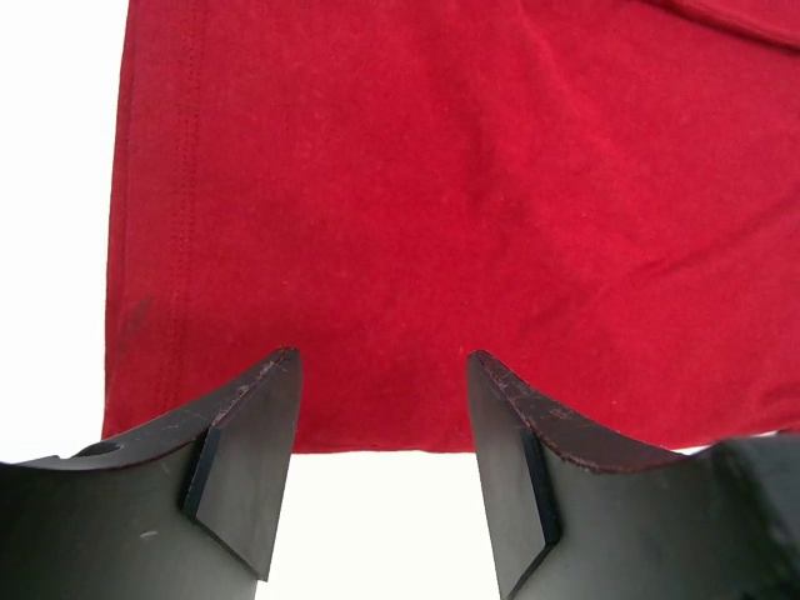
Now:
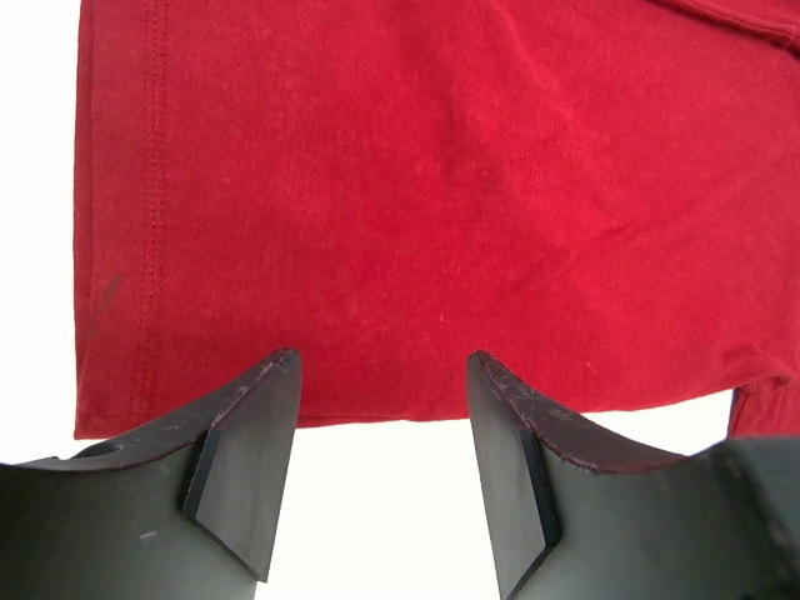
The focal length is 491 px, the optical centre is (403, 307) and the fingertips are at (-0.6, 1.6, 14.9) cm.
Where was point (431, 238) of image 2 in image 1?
[454, 270]
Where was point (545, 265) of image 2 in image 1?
[572, 300]
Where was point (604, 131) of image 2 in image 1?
[643, 161]
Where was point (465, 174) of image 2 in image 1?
[492, 206]
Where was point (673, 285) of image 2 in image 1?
[711, 320]
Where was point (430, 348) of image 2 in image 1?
[447, 379]
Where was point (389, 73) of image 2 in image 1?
[418, 103]
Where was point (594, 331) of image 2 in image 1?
[621, 368]
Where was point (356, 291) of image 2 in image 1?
[375, 321]
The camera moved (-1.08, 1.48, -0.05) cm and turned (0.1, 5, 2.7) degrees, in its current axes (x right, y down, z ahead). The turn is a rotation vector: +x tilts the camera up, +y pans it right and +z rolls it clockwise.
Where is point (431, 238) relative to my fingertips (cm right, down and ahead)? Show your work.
In image 1: (454, 270)
Lens distortion: small
Corrected for the turn = (454, 270) rotated by (-0.1, -5, -2.7) degrees = (409, 270)
Disparity in y = 270 - 238 = 32 px
Pixels from centre = 270 - 307 = -37 px
Depth = (focal length * move down - pixels from centre * move ahead) / disparity = (491 * 1.48 - (-37) * (-0.05)) / 32 = (726.68 - 1.85) / 32 = 724.83 / 32 = 22.7 cm
Right of the camera = (x - centre x) * depth / focal length = (431 - 403) * 22.7 / 491 = 1.3 cm
Down from the camera = (y - centre y) * depth / focal length = (238 - 307) * 22.7 / 491 = -3.2 cm
Offset = (right, down, depth) - fingertips = (1.3, -3.2, 22.7) - (-0.6, 1.6, 14.9) = (1.9, -4.8, 7.8) cm
Is that point where the fingertips would close? no
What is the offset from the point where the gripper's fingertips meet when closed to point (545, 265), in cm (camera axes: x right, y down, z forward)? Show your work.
In image 1: (572, 300)
Lens distortion: small
Corrected for the turn = (572, 300) rotated by (-0.1, -5, -2.7) degrees = (525, 294)
Disparity in y = 294 - 265 = 29 px
Pixels from centre = 294 - 307 = -13 px
Depth = (focal length * move down - pixels from centre * move ahead) / disparity = (491 * 1.48 - (-13) * (-0.05)) / 29 = (726.68 - 0.65) / 29 = 726.03 / 29 = 25.0 cm
Right of the camera = (x - centre x) * depth / focal length = (545 - 403) * 25.0 / 491 = 7.2 cm
Down from the camera = (y - centre y) * depth / focal length = (265 - 307) * 25.0 / 491 = -2.1 cm
Offset = (right, down, depth) - fingertips = (7.2, -2.1, 25.0) - (-0.6, 1.6, 14.9) = (7.8, -3.7, 10.1) cm
Is that point where the fingertips would close? no
